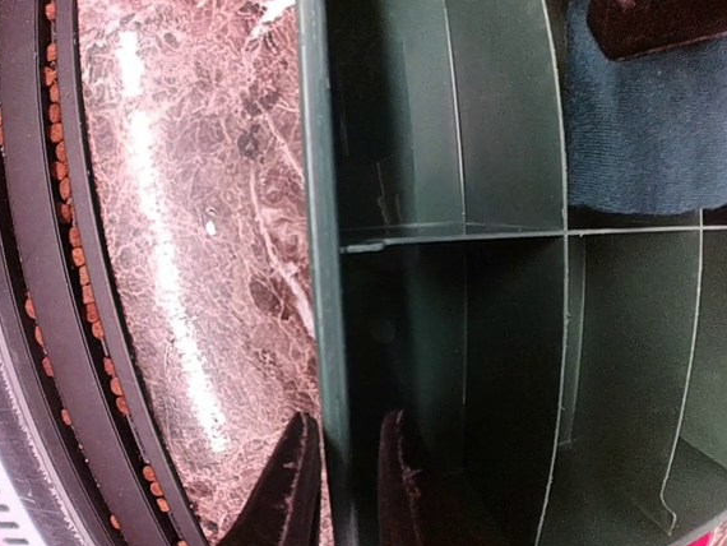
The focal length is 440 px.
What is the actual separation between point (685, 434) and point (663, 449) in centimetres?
6.6

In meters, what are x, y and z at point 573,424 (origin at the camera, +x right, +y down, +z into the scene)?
(0.099, 0.070, 0.181)

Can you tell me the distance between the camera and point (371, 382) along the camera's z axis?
0.529ft

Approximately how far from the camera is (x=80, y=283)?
0.487ft

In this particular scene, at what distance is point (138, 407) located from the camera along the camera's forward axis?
0.504 feet

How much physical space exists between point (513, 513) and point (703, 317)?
0.420ft

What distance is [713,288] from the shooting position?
15.5 centimetres

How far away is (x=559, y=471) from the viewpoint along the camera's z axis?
16.7 centimetres

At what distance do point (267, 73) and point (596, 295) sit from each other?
0.158 metres

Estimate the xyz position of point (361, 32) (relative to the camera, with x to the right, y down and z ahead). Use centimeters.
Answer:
(0.0, -8.9, 14.5)

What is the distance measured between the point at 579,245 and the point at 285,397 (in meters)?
0.137

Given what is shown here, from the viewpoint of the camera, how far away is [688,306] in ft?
0.383

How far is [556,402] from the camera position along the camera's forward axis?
10.6 centimetres

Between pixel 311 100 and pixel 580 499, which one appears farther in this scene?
pixel 580 499

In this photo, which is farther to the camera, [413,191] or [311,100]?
[413,191]

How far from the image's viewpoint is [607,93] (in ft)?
0.285

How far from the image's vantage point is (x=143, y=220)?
0.146 m

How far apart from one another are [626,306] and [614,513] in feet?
0.265

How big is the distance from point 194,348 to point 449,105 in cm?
13.1

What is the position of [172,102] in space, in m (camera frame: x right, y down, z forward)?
(-0.070, -0.063, 0.142)
